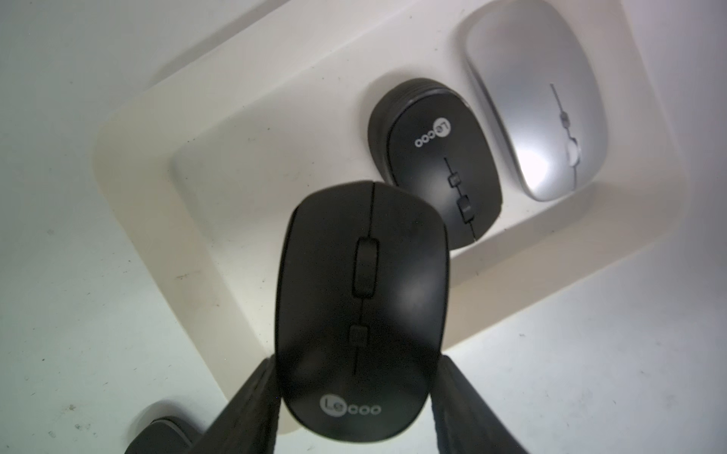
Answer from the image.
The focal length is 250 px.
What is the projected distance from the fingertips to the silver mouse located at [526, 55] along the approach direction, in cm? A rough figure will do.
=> 11 cm
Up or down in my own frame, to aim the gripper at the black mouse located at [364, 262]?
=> up
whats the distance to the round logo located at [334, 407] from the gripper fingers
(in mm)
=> 15 mm
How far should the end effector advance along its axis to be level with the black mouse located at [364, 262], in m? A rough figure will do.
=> 0.01 m
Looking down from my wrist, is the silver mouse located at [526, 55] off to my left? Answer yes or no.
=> no
